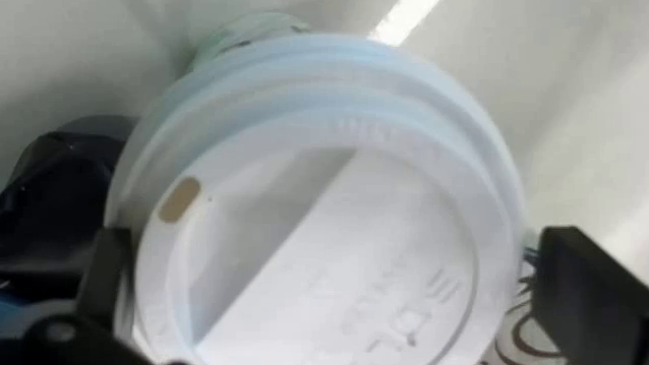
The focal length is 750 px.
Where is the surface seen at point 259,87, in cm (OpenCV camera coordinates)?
(-1.2, -1.8, 14.1)

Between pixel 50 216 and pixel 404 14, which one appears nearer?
pixel 50 216

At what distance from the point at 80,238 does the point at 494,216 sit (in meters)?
0.125

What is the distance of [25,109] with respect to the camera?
25.0cm

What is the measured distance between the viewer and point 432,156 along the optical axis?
143 mm

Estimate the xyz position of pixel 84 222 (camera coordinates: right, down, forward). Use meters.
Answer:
(-0.072, 0.012, 0.218)

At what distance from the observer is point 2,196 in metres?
0.217

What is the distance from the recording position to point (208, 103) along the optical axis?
0.141 m

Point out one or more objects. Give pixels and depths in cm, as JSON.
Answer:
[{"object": "white plastic lid", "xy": [327, 244], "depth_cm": 14.8}]

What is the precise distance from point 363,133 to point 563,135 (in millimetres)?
170

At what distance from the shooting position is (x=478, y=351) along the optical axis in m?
0.167

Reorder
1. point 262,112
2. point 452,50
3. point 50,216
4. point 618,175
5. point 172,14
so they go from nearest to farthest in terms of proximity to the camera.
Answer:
1. point 262,112
2. point 50,216
3. point 172,14
4. point 452,50
5. point 618,175

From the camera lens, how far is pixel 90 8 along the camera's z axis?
240 mm

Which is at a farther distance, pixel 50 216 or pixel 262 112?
pixel 50 216

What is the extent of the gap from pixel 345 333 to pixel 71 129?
0.145 meters

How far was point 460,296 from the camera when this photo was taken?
0.160 meters

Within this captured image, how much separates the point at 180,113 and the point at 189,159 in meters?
0.011

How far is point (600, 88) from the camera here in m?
0.284
